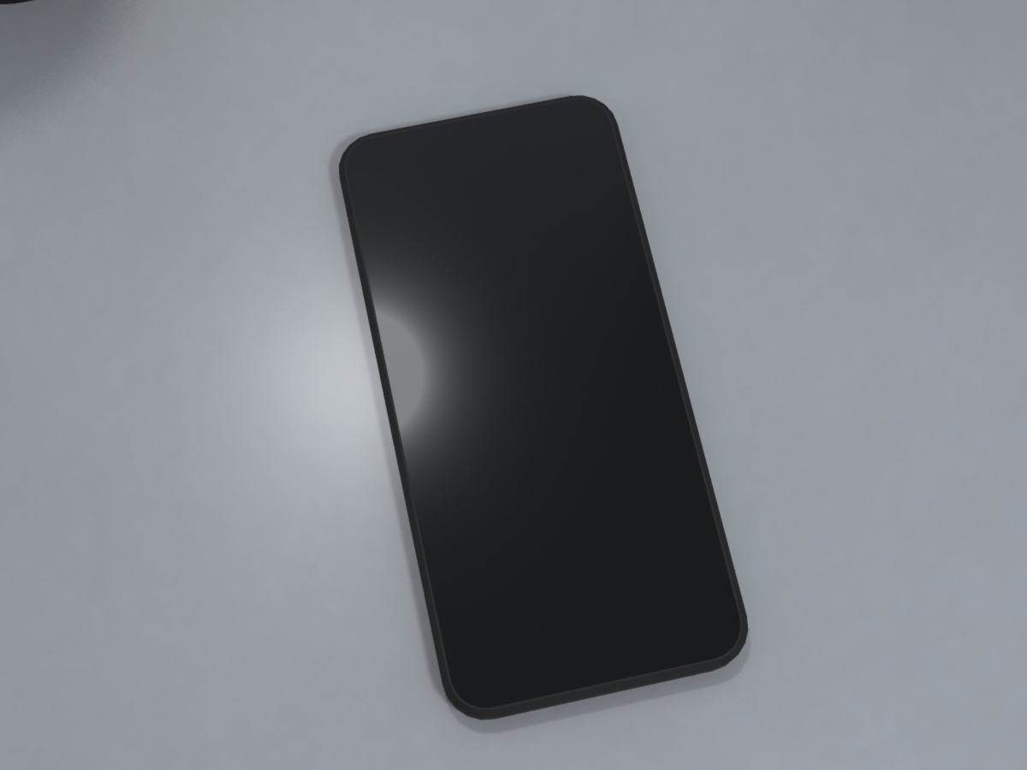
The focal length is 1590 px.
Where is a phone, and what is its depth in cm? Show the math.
Location: (538, 410)
Endpoints: (479, 113), (604, 694)
Span in the image = √((604 - 479)² + (694 - 113)²) = 594 px
Actual span ≈ 14.5 cm
Depth = focal length · actual span / span in the image = 1590 · 14.5 / 594 = 38.8 cm
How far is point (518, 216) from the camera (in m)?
0.39
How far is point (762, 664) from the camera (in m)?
0.36
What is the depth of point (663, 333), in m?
0.38
